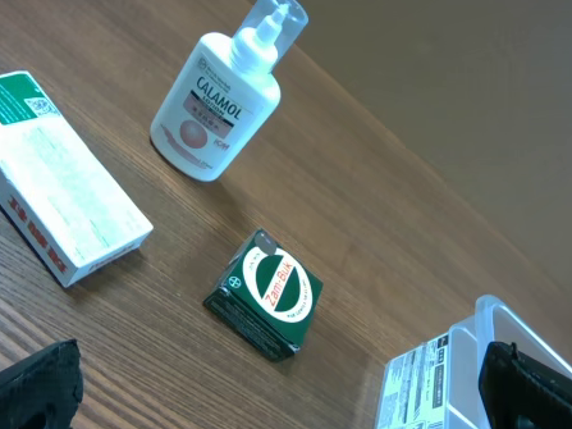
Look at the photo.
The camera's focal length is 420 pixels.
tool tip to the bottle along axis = 0.195 m
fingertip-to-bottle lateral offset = left by 0.038 m
